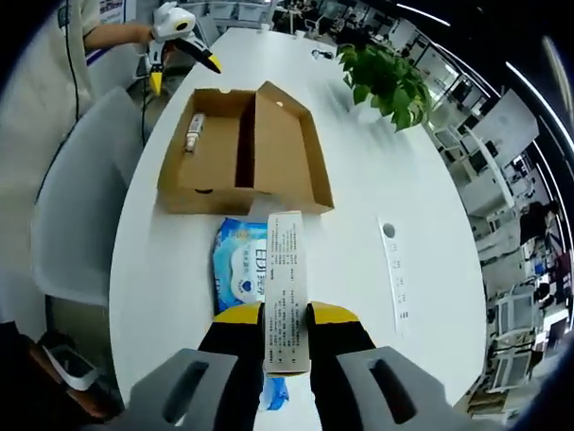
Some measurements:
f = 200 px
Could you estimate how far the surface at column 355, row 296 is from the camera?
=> Close to 35.0 cm.
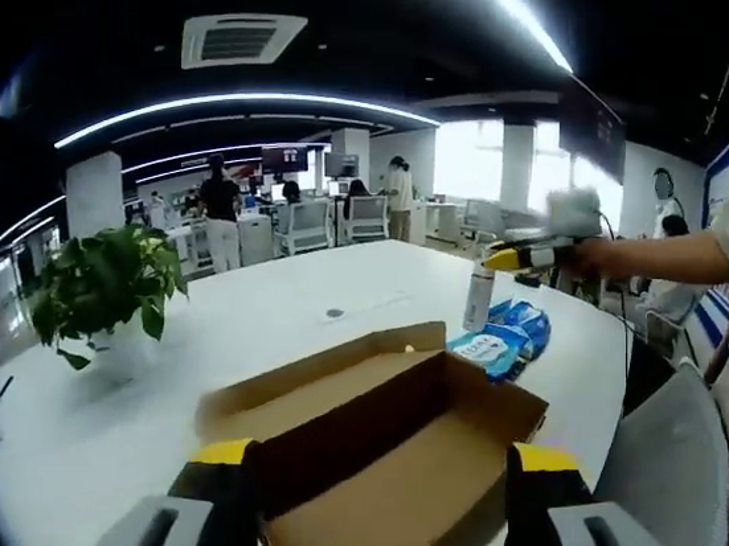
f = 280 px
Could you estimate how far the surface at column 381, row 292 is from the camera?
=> Close to 75.3 cm.
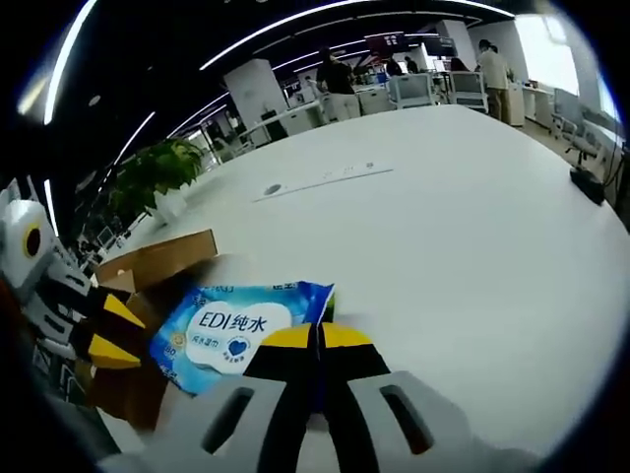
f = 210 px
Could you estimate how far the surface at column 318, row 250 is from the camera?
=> Close to 24.5 cm.
